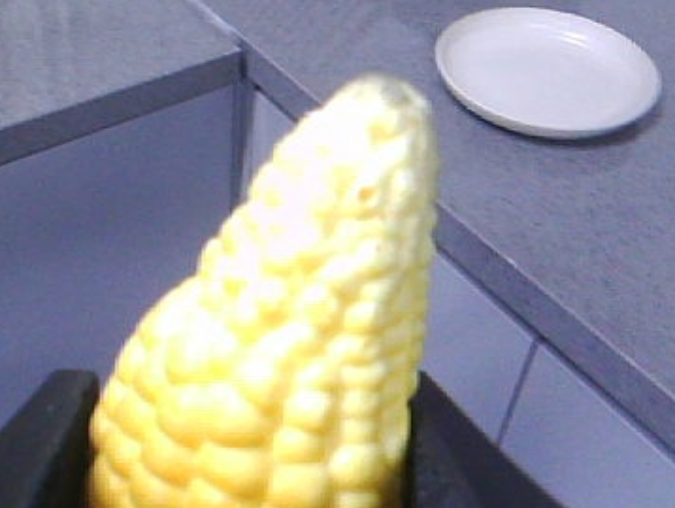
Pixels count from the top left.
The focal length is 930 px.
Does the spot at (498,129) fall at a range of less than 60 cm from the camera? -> no
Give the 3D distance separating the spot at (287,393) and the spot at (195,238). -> 101.7 cm
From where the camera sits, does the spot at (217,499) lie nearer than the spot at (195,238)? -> yes
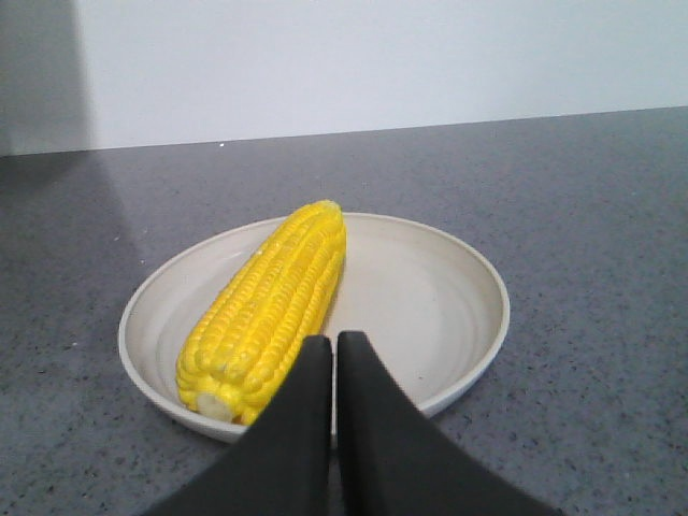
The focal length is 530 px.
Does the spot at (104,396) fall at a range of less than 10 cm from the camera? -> no
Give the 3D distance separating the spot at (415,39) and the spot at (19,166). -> 45.3 cm
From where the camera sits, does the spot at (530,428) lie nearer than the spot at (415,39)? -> yes
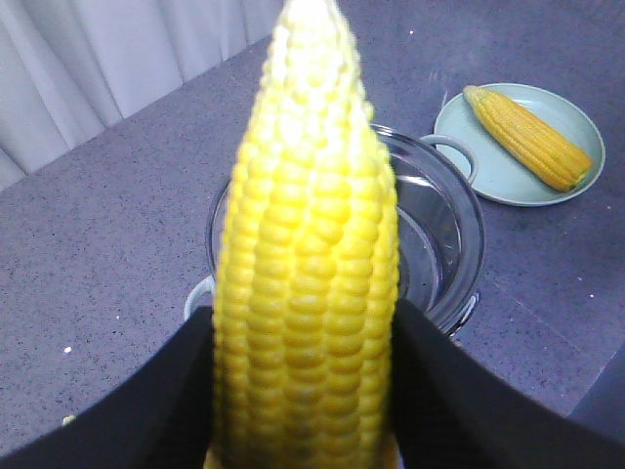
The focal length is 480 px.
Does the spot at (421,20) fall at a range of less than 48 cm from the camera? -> no
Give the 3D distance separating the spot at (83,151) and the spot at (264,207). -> 62.5 cm
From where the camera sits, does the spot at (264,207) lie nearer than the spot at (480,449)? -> no
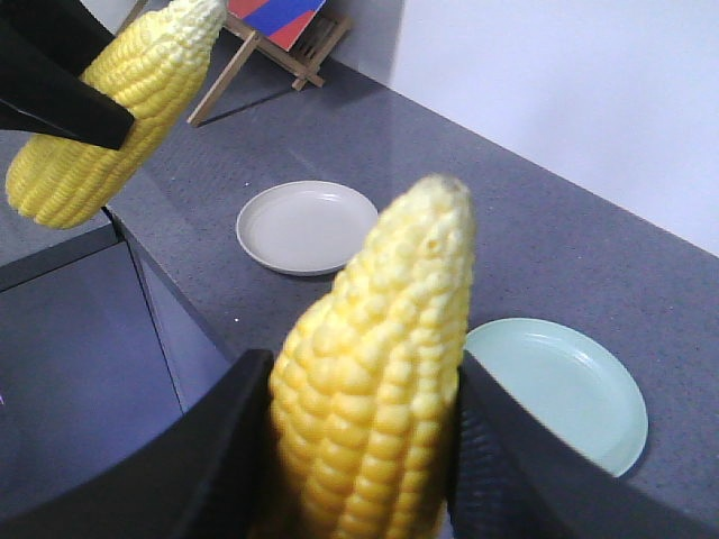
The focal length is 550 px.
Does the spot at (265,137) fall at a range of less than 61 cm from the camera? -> no
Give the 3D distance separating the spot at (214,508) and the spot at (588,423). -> 57.1 cm
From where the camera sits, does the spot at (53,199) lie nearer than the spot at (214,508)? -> no
